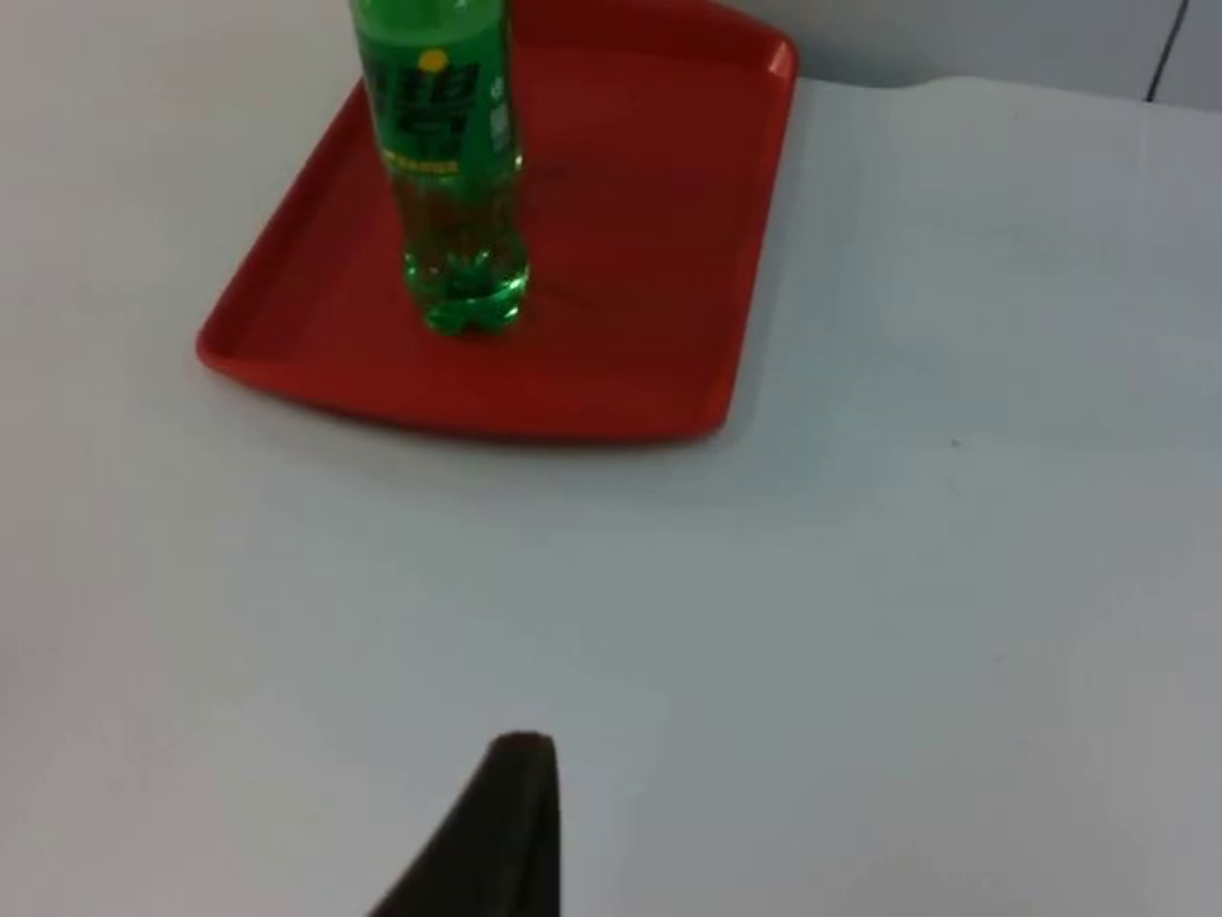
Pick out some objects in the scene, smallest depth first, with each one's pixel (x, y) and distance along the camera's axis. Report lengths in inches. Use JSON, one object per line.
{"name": "green plastic bottle", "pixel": [436, 71], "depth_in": 18.2}
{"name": "red tray", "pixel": [653, 130], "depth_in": 26.9}

